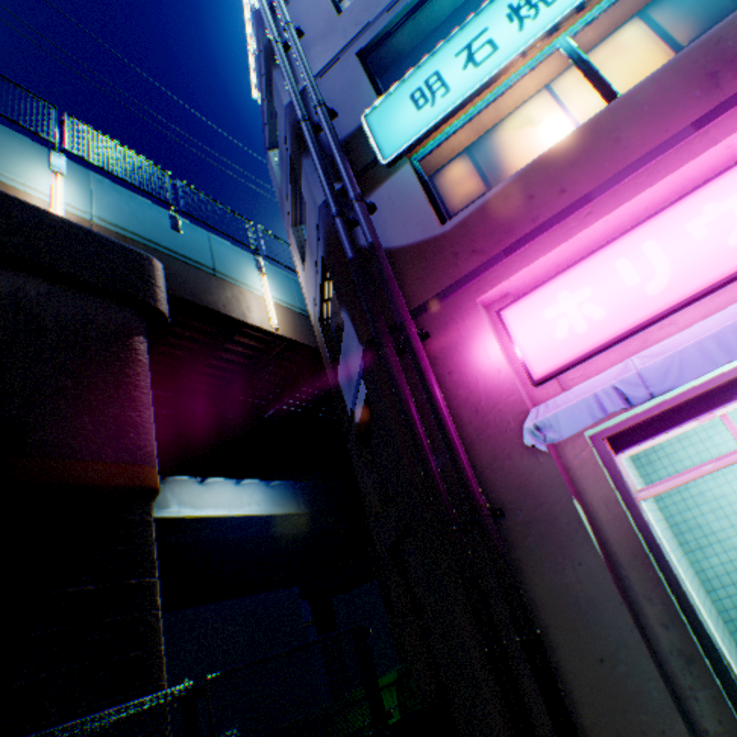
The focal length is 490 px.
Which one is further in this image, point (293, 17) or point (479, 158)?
point (293, 17)

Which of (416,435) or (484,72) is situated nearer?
(416,435)

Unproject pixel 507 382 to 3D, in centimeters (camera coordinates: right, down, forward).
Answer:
(172, 17, 587)

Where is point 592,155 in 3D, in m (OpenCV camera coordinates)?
(2.83, -2.70, 5.83)

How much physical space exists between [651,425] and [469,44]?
629 centimetres

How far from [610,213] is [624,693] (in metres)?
5.06

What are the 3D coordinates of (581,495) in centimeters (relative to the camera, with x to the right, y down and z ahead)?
(241, 142, 536)

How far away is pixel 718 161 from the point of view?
206 inches

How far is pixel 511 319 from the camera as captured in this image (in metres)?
6.10

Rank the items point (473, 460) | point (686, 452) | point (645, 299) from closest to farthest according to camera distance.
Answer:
point (645, 299), point (473, 460), point (686, 452)

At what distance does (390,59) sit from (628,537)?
9.28 m

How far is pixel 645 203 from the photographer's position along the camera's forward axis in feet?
18.3

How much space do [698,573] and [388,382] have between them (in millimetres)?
5406

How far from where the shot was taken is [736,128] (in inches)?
193

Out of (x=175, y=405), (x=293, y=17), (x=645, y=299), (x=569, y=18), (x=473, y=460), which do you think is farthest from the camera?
(x=175, y=405)

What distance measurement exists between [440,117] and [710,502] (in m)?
7.18

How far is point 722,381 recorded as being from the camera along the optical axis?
4.84 meters

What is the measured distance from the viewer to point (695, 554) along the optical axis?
277 inches

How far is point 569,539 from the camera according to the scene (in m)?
5.09

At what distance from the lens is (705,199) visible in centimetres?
502

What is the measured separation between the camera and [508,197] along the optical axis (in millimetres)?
6421

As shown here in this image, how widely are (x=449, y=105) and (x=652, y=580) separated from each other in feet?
22.6
